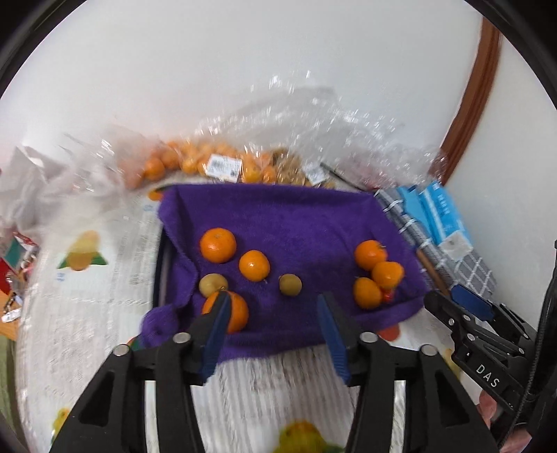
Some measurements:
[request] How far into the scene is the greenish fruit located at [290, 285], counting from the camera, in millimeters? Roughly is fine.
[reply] Maybe 221 millimeters.
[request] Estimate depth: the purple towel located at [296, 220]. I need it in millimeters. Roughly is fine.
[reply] 309 millimeters, roughly.
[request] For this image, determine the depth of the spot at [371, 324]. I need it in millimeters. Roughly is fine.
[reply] About 199 millimeters from the camera.
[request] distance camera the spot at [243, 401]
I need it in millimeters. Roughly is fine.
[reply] It's about 153 millimeters away.
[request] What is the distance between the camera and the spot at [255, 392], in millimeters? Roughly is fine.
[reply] 161 millimeters or so.
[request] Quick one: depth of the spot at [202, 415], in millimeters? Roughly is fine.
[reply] Roughly 135 millimeters from the viewpoint.
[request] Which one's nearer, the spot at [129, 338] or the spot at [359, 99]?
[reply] The spot at [129, 338] is in front.
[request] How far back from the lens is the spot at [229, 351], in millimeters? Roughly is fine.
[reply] I'd say 159 millimeters.
